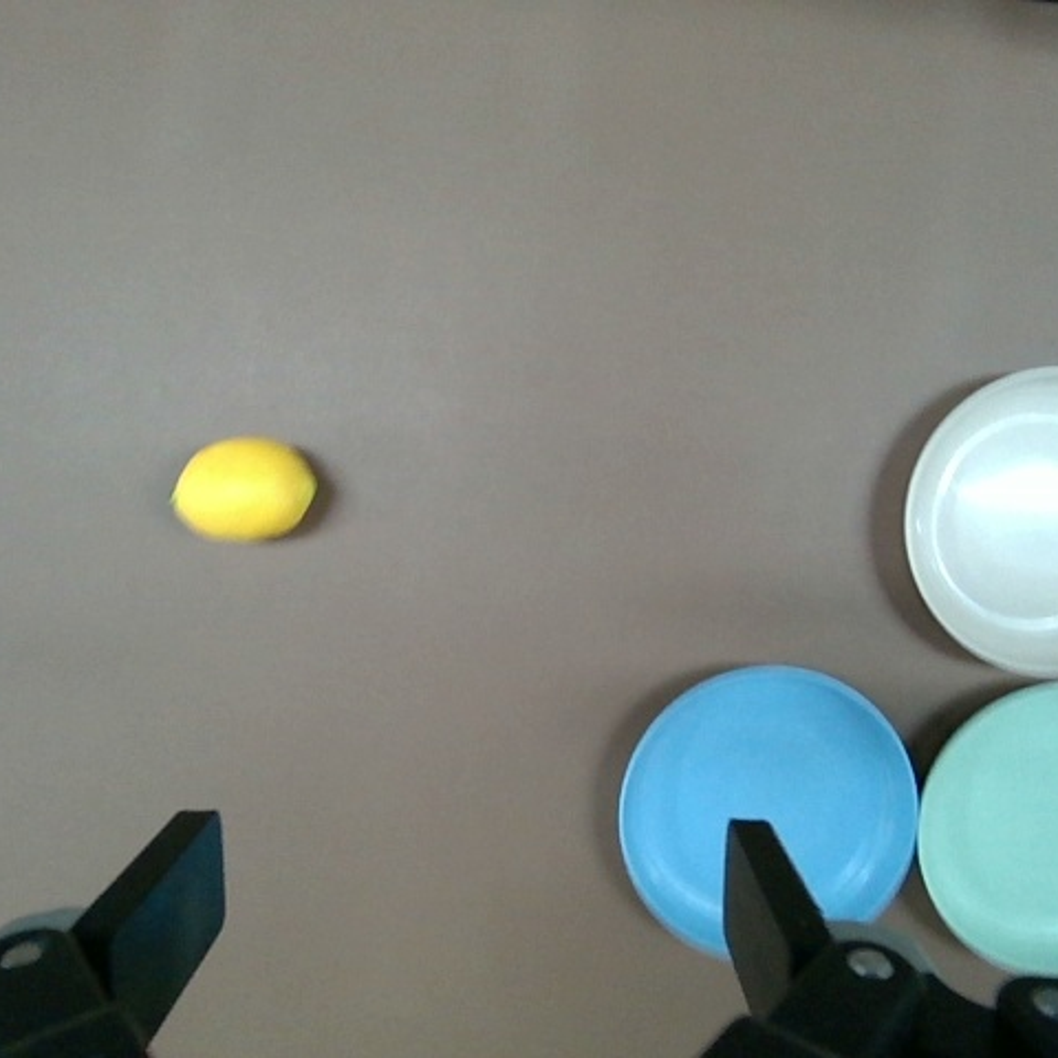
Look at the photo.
If the camera panned left, would the lemon at column 245, row 490's distance from the centre of the view grow?
no
Which edge of the photo, left or right, is the lemon at column 245, row 490 farther from?
right
For someone facing the lens head-on, which arm, right or left, would have to reach across their body to touch the blue plate at column 774, row 743?
right
